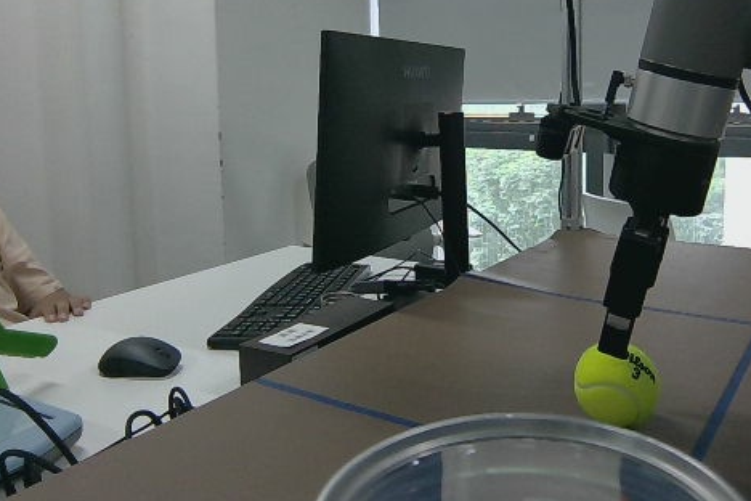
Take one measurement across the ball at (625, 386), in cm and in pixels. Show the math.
Physical span: about 6.7 cm
Edges: (575, 386), (660, 386)
Span in pixels = 660 - 575 = 85 px
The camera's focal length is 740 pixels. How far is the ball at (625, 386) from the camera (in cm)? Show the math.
Distance from the camera = focal length * physical span / span in pixels = 740 * 6.7 / 85 = 58.3 cm
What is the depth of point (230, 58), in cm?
225.4
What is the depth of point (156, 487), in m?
0.521
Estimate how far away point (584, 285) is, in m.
1.018
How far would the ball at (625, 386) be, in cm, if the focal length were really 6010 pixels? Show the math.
Distance from the camera = focal length * physical span / span in pixels = 6010 * 6.7 / 85 = 473.7 cm
